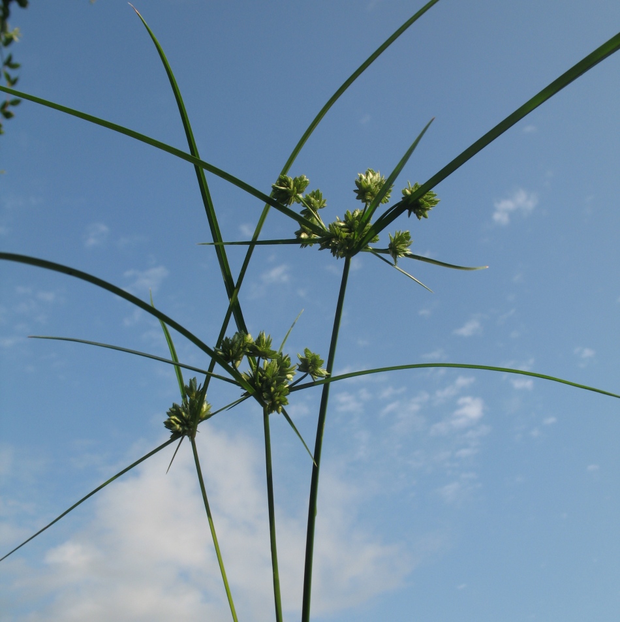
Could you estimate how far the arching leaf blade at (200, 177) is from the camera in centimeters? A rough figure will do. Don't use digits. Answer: twenty-four centimetres
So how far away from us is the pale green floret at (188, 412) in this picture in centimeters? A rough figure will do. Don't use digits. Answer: twenty-six centimetres
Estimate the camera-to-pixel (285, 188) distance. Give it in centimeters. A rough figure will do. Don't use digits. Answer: twenty-seven centimetres
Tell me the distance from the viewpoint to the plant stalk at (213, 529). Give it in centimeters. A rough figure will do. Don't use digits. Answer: twenty-four centimetres
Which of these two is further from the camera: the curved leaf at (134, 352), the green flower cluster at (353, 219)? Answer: the green flower cluster
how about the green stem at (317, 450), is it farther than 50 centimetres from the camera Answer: nope
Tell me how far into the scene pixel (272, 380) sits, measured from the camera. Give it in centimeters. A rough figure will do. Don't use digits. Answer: twenty-five centimetres
